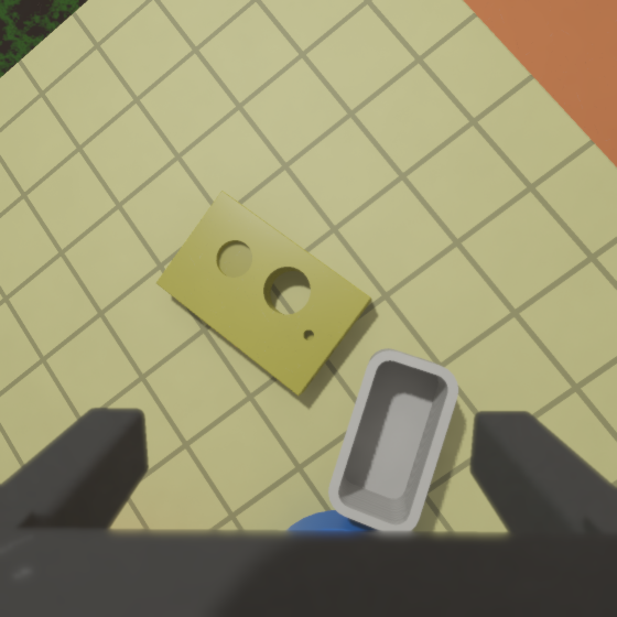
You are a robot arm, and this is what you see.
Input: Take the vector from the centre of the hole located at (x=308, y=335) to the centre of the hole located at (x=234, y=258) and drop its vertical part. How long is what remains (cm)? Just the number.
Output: 6
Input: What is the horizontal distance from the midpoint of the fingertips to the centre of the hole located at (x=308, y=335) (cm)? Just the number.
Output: 3
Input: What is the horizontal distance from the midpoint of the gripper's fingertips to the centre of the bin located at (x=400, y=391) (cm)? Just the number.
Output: 3
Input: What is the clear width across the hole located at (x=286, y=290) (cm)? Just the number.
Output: 3
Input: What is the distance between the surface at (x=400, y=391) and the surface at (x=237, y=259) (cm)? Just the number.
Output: 12
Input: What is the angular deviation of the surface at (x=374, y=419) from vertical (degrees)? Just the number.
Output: 90
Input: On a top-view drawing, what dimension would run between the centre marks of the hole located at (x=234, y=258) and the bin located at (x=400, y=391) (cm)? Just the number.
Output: 13
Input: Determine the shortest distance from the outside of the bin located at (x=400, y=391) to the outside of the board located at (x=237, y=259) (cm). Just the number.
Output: 2
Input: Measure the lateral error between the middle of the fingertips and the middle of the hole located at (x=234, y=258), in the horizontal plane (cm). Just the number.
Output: 9
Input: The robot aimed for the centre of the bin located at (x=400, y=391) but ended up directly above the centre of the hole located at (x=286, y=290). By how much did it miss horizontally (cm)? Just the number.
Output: 9
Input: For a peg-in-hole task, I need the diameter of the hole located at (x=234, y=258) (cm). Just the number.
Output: 2
